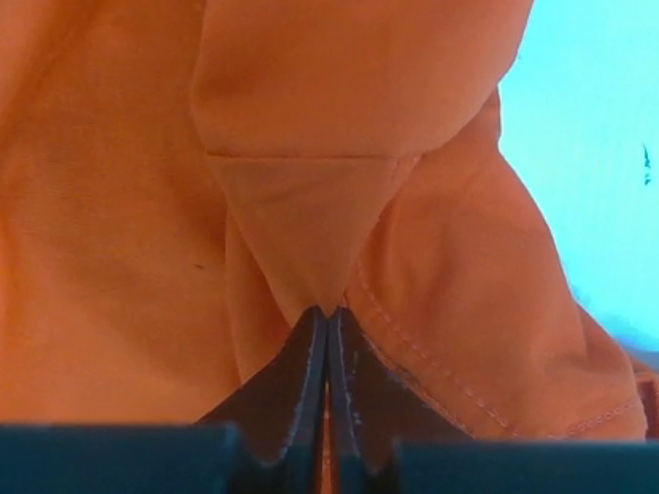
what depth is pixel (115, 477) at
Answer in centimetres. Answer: Around 3 centimetres.
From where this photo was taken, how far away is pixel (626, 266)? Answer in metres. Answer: Around 0.20 metres.
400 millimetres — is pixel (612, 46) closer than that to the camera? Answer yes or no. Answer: yes
